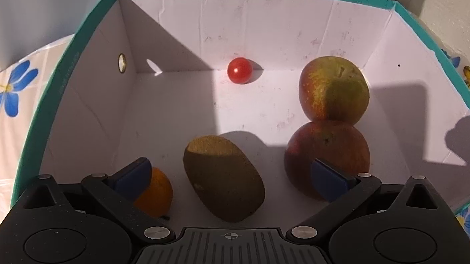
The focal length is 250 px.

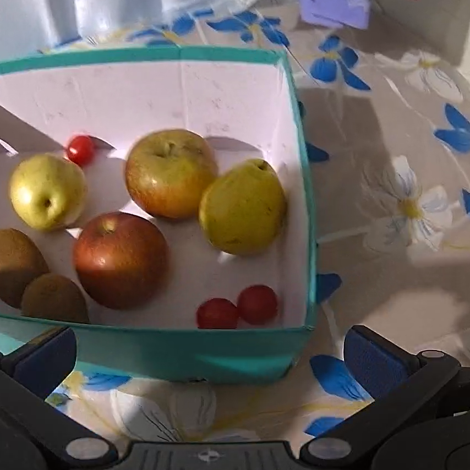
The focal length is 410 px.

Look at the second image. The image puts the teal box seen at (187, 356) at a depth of 20.0 centimeters.
